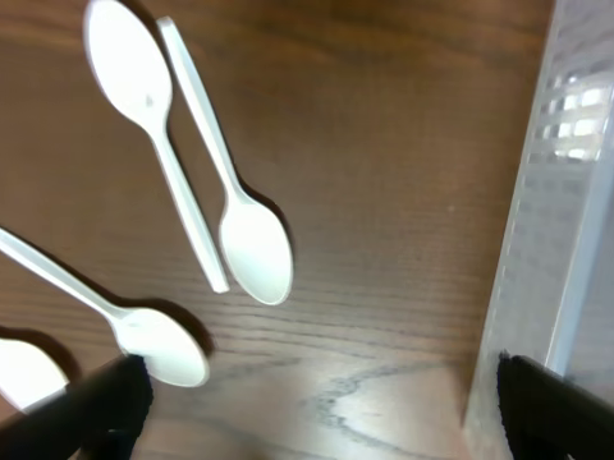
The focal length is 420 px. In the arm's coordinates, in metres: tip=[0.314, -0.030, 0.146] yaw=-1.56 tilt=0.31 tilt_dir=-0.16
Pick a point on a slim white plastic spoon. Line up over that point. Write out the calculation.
Slim white plastic spoon: pixel (255, 242)
Going straight down, the gripper lands at: (302, 247)
Offset right in the picture: about -0.028 m
Offset up in the picture: about 0.005 m
Picture right, in the arm's axes = (cos(yaw), sin(yaw)) = (cos(-1.56), sin(-1.56)) = (0.011, -1.000)
Picture up, in the arm's axes = (-sin(yaw), cos(yaw)) = (1.000, 0.011)
Move = offset right * picture right + offset up * picture up = -0.028 * (0.011, -1.000) + 0.005 * (1.000, 0.011) = (0.005, 0.028) m
Goal = tip + move = (0.314, -0.030) + (0.005, 0.028) = (0.319, -0.002) m
Length of the move = sqrt(0.005^2 + 0.028^2) = 0.028 m
Lined up to begin with (within 0.02 m)? 0.028 >= 0.02, so no
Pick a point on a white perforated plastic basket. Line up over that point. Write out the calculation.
White perforated plastic basket: pixel (606, 302)
Going straight down, the gripper lands at: (302, 247)
Offset right in the picture: about 0.195 m
Offset up in the picture: about -0.034 m
Picture right, in the arm's axes = (cos(yaw), sin(yaw)) = (cos(-1.56), sin(-1.56)) = (0.011, -1.000)
Picture up, in the arm's axes = (-sin(yaw), cos(yaw)) = (1.000, 0.011)
Move = offset right * picture right + offset up * picture up = 0.195 * (0.011, -1.000) + (-0.034) * (1.000, 0.011) = (-0.032, -0.195) m
Goal = tip + move = (0.314, -0.030) + (-0.032, -0.195) = (0.282, -0.225) m
Length of the move = sqrt((-0.032)^2 + (-0.195)^2) = 0.198 m
Lined up to begin with (within 0.02 m)? 0.198 >= 0.02, so no
